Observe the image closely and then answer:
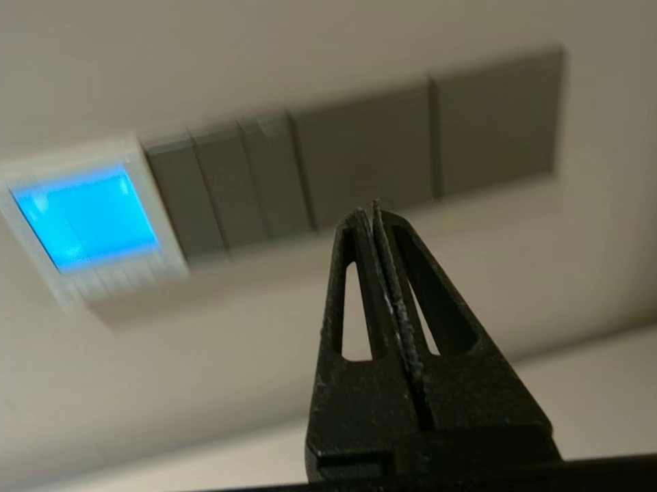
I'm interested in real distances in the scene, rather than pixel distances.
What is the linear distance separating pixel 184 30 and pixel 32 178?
0.115 metres

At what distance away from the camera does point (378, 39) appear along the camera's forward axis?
0.808 ft

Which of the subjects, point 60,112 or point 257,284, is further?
point 257,284

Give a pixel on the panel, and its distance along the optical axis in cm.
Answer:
(85, 221), 25.2 cm

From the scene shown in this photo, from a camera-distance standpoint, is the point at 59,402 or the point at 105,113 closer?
the point at 105,113

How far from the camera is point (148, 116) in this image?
24.2cm

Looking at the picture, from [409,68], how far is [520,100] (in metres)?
0.075

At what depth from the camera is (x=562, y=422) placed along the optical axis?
35.8 centimetres

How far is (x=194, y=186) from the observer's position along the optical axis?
257mm

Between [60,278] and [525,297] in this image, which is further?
[525,297]

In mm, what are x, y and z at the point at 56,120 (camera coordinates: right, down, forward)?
(-148, -68, 234)

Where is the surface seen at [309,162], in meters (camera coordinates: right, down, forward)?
(-0.011, -0.050, 0.265)

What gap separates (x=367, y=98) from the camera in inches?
10.07

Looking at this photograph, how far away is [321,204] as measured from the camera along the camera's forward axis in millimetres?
279

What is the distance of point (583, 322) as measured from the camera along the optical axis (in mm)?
416

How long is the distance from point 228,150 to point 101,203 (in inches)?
3.13

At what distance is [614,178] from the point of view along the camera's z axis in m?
0.333

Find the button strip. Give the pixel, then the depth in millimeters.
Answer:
(113, 277), 273 millimeters

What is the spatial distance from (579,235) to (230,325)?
0.939ft
